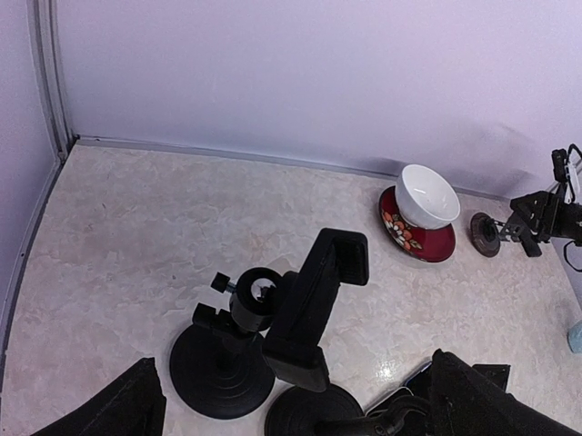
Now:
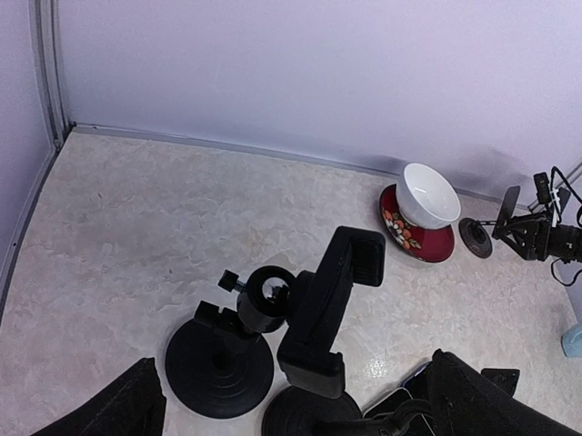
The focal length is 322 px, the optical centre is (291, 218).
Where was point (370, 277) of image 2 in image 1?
[355, 276]
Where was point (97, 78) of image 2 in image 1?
[98, 92]
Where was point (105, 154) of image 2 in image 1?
[108, 166]
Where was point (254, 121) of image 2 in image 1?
[252, 128]
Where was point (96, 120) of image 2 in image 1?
[99, 132]
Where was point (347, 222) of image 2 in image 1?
[345, 225]
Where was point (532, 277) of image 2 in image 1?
[536, 274]
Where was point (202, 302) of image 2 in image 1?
[199, 304]
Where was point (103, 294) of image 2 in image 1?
[109, 301]
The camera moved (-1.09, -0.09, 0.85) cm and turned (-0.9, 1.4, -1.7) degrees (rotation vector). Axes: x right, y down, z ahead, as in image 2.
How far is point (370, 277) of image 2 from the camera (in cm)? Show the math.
Match in image 1: (355, 276)
Lens distortion: small
Without the rotation = (355, 276) rotated by (0.9, -1.4, 1.7) degrees = (345, 272)
Parallax in x = 345 − 370 = -25 px
Pixels from centre = 345 − 291 = 54 px
Depth = (focal length × move right − pixels from centre × move ahead) / parallax = (322 × (-1.09) − 54 × 0.85) / (-25) = (-350.98 − 45.9) / (-25) = -396.88 / (-25) = 15.9 cm
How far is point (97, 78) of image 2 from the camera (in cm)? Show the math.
Match in image 1: (98, 92)
Lens distortion: too large to triangulate
Estimated depth ≈ 38.7 cm
